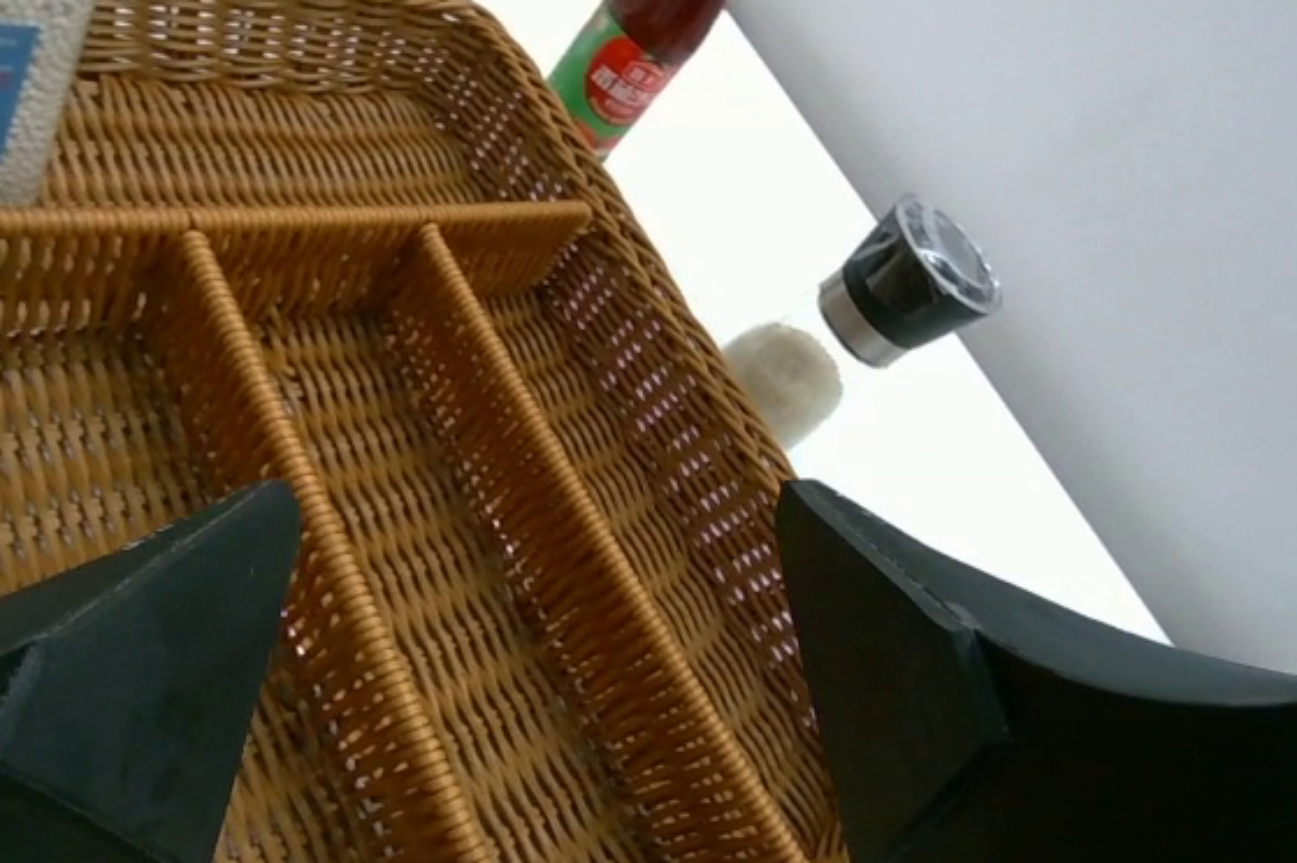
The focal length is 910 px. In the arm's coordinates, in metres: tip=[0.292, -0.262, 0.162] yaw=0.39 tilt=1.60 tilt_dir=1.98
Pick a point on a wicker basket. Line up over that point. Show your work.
Wicker basket: at (312, 272)
Spot straight below the gripper: (254, 755)
Gap right in the picture ≈ -0.024 m (as if seen from straight overhead; perspective puts the point's pixel right of the landing spot)
Gap up in the picture ≈ 0.147 m
Picture right, in the arm's axes = (cos(yaw), sin(yaw)) = (cos(0.39), sin(0.39)) = (0.925, 0.380)
Picture up, in the arm's axes = (-sin(yaw), cos(yaw)) = (-0.380, 0.925)
Move = gap right * picture right + gap up * picture up = -0.024 * (0.925, 0.380) + 0.147 * (-0.380, 0.925) = (-0.078, 0.127) m
New position = tip + move = (0.292, -0.262) + (-0.078, 0.127) = (0.214, -0.135) m
Distance to move = sqrt((-0.078)^2 + 0.127^2) = 0.149 m
Lined up to begin with (within 0.02 m)? 0.149 >= 0.02, so no
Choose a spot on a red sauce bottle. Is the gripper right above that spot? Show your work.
Red sauce bottle: at (662, 5)
Spot straight below the gripper: (254, 755)
Gap right in the picture ≈ 0.084 m
Gap up in the picture ≈ 0.333 m
Picture right, in the arm's axes = (cos(yaw), sin(yaw)) = (cos(0.39), sin(0.39)) = (0.925, 0.380)
Picture up, in the arm's axes = (-sin(yaw), cos(yaw)) = (-0.380, 0.925)
Move = gap right * picture right + gap up * picture up = 0.084 * (0.925, 0.380) + 0.333 * (-0.380, 0.925) = (-0.049, 0.340) m
New position = tip + move = (0.292, -0.262) + (-0.049, 0.340) = (0.243, 0.078) m
Distance to move = sqrt((-0.049)^2 + 0.340^2) = 0.344 m
Lined up (within 0.02 m)? 0.344 >= 0.02, so no
